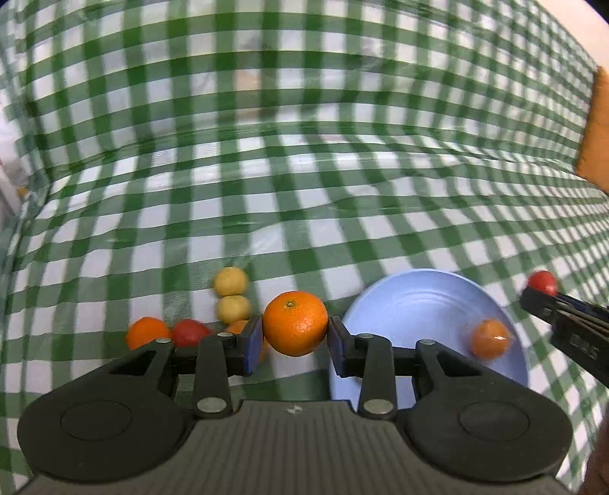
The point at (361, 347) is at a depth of 9.9 cm.
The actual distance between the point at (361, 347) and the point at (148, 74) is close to 39.6 cm.
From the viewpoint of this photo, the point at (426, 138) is 43.6 cm away.
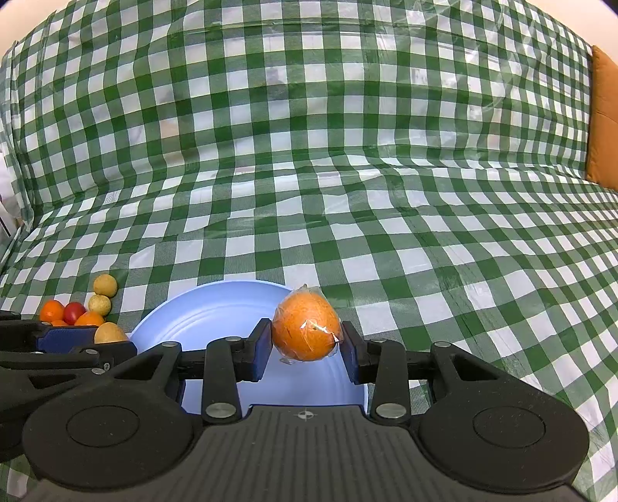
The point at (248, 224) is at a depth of 34.4 cm.
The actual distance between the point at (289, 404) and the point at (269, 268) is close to 14.1 cm.
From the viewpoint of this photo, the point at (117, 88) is 33.1 cm away.
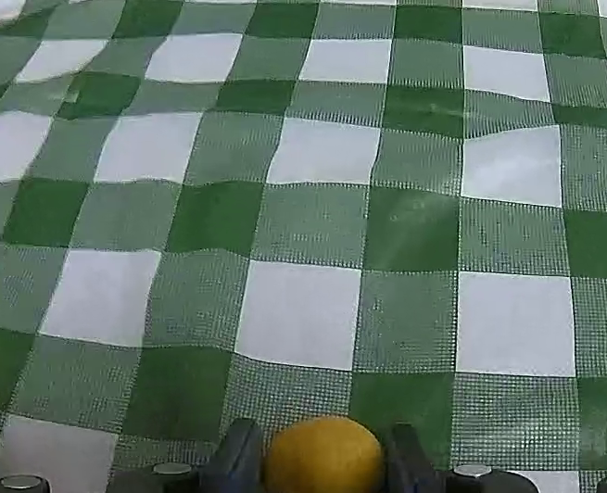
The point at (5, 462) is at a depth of 16.5 cm.
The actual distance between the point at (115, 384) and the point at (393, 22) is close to 18.2 cm.
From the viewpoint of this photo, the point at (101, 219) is 21.5 cm away.
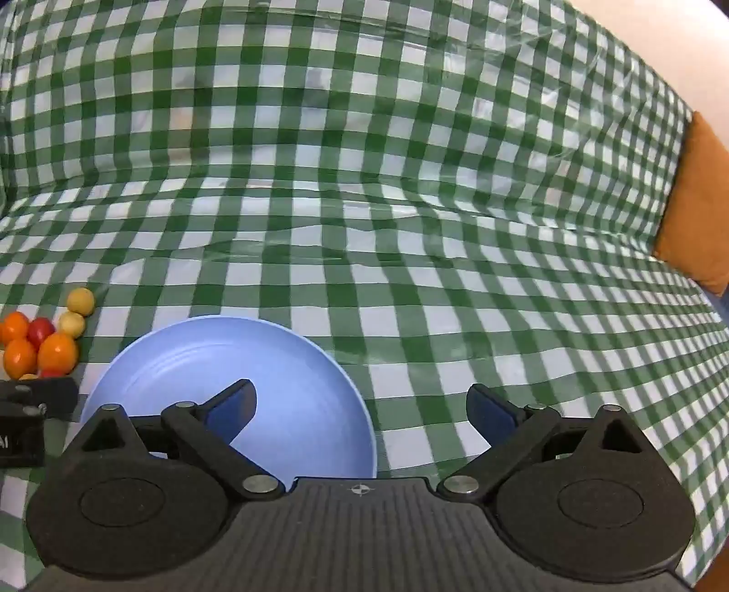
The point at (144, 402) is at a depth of 20.3 cm.
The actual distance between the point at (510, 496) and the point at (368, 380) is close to 22.6 cm.
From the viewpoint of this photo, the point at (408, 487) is 5.6 cm away.
